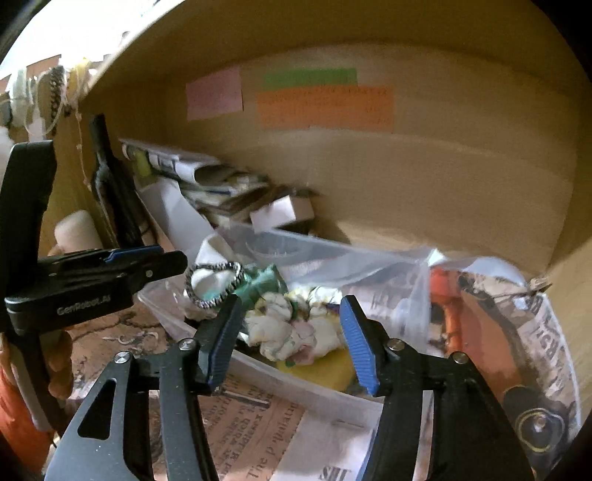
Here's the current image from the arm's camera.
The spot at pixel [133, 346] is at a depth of 8.4 inches.
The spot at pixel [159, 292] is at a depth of 8.2 inches.
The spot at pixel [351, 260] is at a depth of 10.3 inches.
